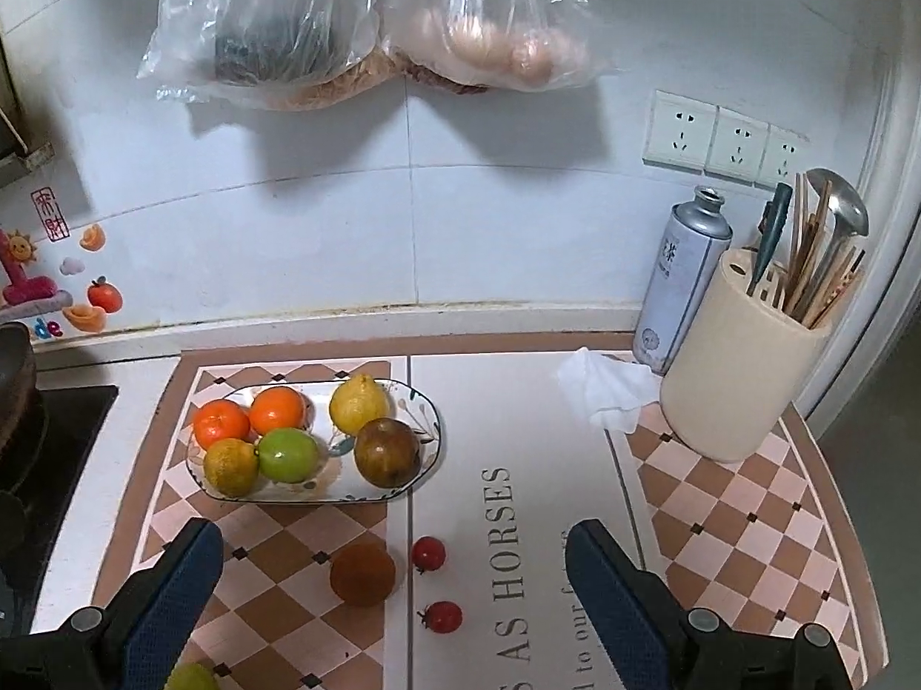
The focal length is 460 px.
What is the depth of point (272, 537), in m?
0.42
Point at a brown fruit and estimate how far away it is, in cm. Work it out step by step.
Position in the image: (363, 572)
Endpoints: (332, 589), (394, 560)
Size in pixels = √((394 - 332)² + (589 - 560)²) = 68 px
Real size ≈ 5.6 cm
Distance from the camera = focal length · real size / size in pixels = 460 · 5.6 / 68 = 37.9 cm
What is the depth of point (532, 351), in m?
0.57
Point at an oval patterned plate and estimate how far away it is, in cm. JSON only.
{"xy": [433, 412], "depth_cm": 47.7}
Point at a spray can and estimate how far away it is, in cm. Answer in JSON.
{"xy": [680, 280], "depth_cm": 43.3}
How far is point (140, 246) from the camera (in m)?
0.50
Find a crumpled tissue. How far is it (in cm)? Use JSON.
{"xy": [606, 386], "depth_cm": 50.6}
